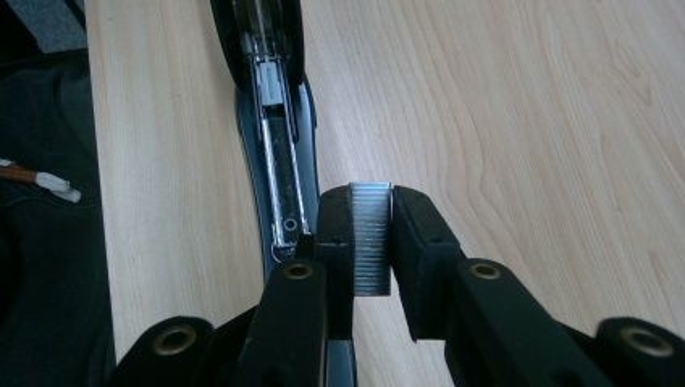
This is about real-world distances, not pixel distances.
How far are the point at (317, 134) and the point at (134, 78) from each other? Approximately 13.7 cm.
Tell me the distance between the point at (146, 31) and the point at (454, 271). Approximately 28.5 cm.
camera to the point at (134, 78) distance pls Approximately 24.8 cm.
